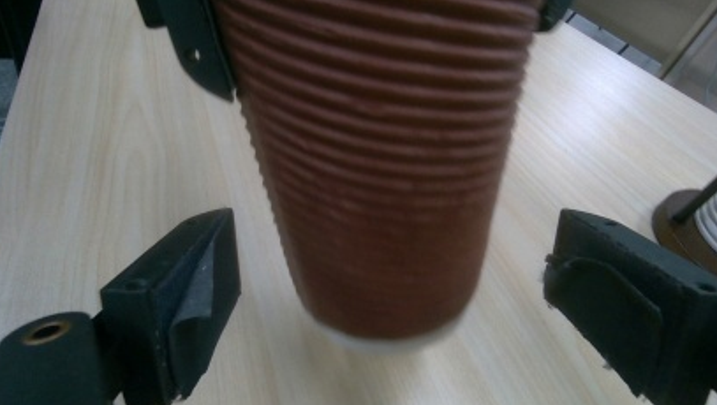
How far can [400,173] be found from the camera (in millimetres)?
76

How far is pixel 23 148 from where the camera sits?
0.202 m

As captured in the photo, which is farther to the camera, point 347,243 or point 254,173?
point 254,173

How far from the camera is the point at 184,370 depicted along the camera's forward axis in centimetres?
6.9

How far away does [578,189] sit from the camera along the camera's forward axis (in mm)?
262

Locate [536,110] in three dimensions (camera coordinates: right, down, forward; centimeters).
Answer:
(15.5, -8.0, 33.2)

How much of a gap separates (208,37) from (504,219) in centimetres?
19.6

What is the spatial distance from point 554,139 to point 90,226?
12.26 inches

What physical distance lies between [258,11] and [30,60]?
0.936 ft

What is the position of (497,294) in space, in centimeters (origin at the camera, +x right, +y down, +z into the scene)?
(6.9, 4.6, 19.0)

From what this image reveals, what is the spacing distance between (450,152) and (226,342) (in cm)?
12.3

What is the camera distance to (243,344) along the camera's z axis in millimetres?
153

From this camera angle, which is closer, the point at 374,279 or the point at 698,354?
the point at 698,354

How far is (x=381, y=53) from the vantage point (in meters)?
0.064

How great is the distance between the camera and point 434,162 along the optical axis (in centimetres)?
7.6

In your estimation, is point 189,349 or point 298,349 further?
point 298,349

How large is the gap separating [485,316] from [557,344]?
0.114 feet

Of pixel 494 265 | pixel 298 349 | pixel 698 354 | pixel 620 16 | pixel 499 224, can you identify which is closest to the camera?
pixel 698 354

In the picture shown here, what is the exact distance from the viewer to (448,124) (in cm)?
7.3

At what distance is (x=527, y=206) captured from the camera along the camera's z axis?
0.788 feet

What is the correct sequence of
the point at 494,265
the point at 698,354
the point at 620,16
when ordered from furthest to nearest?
the point at 620,16 > the point at 494,265 > the point at 698,354

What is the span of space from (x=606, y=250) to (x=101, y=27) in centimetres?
37.0

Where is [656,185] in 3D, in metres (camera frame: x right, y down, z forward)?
(0.220, -0.012, 0.282)
